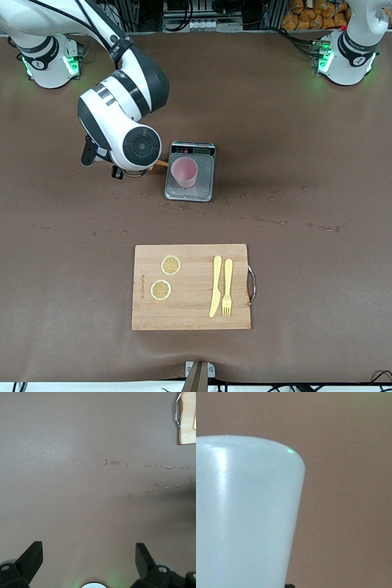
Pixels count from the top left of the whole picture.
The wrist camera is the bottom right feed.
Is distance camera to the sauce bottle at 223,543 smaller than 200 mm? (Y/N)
Y

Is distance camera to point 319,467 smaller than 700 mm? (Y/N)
Y

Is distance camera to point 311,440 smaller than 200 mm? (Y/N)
N

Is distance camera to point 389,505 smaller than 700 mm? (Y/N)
Y

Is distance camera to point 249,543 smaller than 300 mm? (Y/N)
Y

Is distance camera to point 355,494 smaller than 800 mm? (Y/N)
Y

